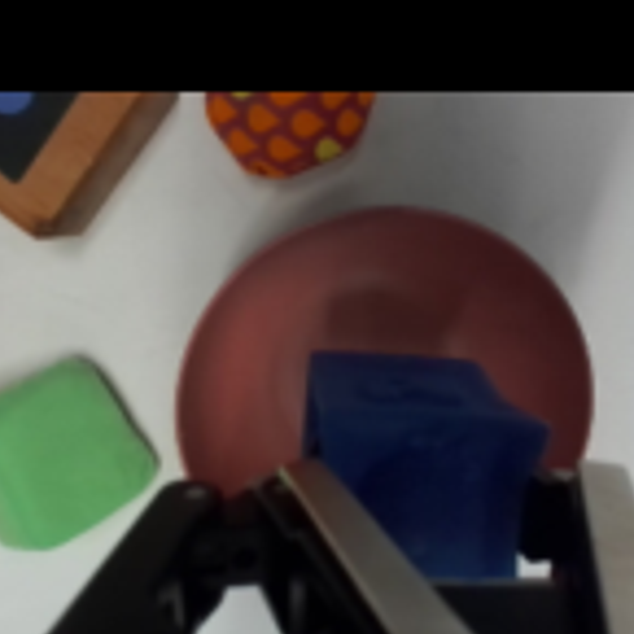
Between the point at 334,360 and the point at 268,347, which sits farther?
the point at 268,347

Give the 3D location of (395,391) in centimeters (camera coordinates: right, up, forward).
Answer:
(2.0, -1.9, 13.5)

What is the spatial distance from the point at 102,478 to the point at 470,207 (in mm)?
226

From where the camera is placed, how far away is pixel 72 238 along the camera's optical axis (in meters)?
0.264

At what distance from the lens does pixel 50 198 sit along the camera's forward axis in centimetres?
22.4

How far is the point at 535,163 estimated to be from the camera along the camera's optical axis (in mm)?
268

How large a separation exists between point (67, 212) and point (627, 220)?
0.870 ft

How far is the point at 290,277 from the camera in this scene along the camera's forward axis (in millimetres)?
251

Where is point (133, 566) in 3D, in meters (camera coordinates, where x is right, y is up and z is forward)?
(-0.030, -0.041, 0.082)

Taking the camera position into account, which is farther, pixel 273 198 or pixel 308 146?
pixel 273 198

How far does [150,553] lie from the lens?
0.282ft

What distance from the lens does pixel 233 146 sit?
0.745 ft

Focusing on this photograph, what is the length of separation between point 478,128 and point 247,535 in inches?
8.97

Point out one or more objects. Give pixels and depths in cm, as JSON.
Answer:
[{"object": "blue cube", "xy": [421, 452], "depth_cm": 12.2}, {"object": "pink bowl", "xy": [268, 325], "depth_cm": 26.2}, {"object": "green block", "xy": [45, 452], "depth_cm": 24.1}, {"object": "orange-red ball", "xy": [290, 124], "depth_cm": 21.5}]

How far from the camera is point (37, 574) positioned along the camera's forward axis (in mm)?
292

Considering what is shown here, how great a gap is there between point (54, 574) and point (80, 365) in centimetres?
13.6

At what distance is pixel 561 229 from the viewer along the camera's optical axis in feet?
0.897
